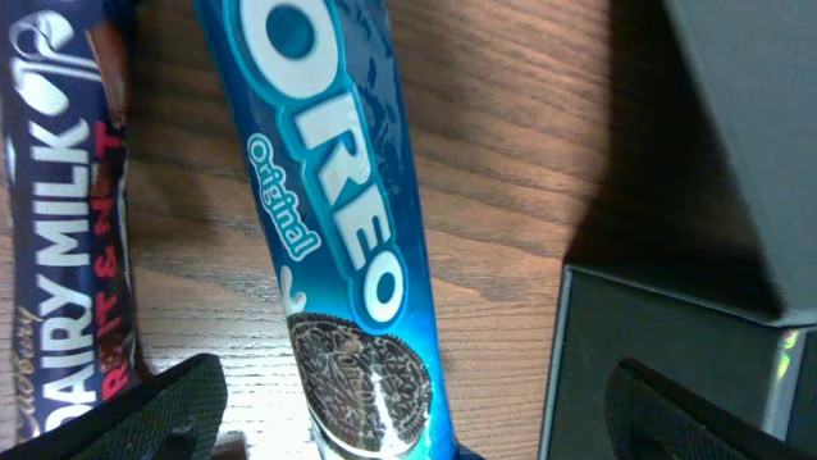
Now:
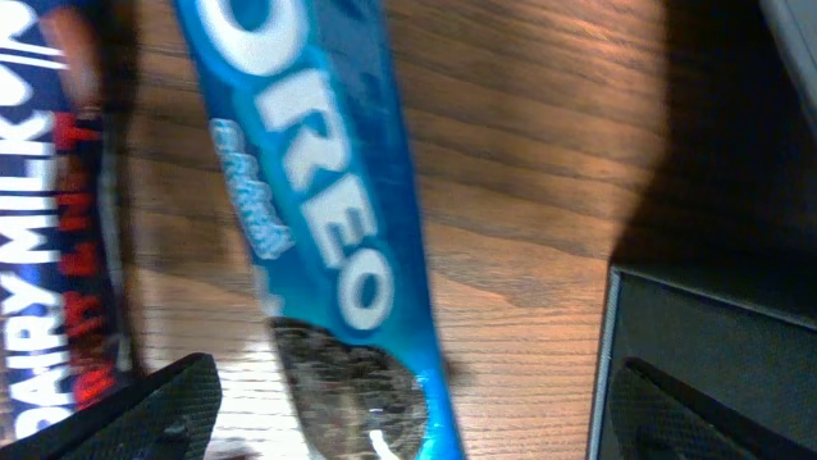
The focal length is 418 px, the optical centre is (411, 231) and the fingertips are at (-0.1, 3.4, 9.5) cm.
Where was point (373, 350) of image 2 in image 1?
[390, 339]
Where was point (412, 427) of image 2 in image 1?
[421, 404]
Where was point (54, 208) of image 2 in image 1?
[86, 213]
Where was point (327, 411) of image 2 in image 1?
[346, 395]
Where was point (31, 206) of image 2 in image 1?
[66, 211]
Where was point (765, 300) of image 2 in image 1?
[690, 291]
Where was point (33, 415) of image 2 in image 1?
[61, 413]
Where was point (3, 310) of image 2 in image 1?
[41, 312]
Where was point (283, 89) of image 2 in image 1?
[320, 111]
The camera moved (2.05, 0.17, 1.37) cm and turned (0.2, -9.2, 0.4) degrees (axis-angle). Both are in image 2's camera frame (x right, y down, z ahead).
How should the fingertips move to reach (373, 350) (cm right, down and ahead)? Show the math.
In image 1: (390, 339)
Lens distortion: small
Corrected for the turn = (390, 339) rotated by (-0.2, 9.2, -0.4) degrees = (458, 341)
Shift in x = 458 − 373 = 85 px
Pixels from centre = 458 − 411 = 47 px
Depth = (focal length × move right − pixels from centre × move ahead) ÷ shift = (418 × 2.05 − 47 × 1.37) ÷ 85 = (856.9 − 64.39) ÷ 85 = 792.51 ÷ 85 = 9.3 cm
Right of the camera = (x − centre x) × depth ÷ focal length = (373 − 411) × 9.3 ÷ 418 = -0.8 cm
Down from the camera = (y − centre y) × depth ÷ focal length = (350 − 231) × 9.3 ÷ 418 = 2.6 cm
Offset = (right, down, depth) − fingertips = (-0.8, 2.6, 9.3) − (-0.1, 3.4, 9.5) = (-0.7, -0.8, -0.2) cm
Between the fingers? yes
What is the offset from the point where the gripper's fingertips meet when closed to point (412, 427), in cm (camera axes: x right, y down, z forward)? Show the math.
In image 1: (421, 404)
Lens distortion: small
Corrected for the turn = (421, 404) rotated by (-0.2, 9.2, -0.4) degrees = (490, 408)
Shift in x = 490 − 412 = 78 px
Pixels from centre = 490 − 411 = 79 px
Depth = (focal length × move right − pixels from centre × move ahead) ÷ shift = (418 × 2.05 − 79 × 1.37) ÷ 78 = (856.9 − 108.23) ÷ 78 = 748.67 ÷ 78 = 9.6 cm
Right of the camera = (x − centre x) × depth ÷ focal length = (412 − 411) × 9.6 ÷ 418 = 0.0 cm
Down from the camera = (y − centre y) × depth ÷ focal length = (427 − 231) × 9.6 ÷ 418 = 4.5 cm
Offset = (right, down, depth) − fingertips = (0.0, 4.5, 9.6) − (-0.1, 3.4, 9.5) = (0.1, 1.1, 0.1) cm
Between the fingers? maybe
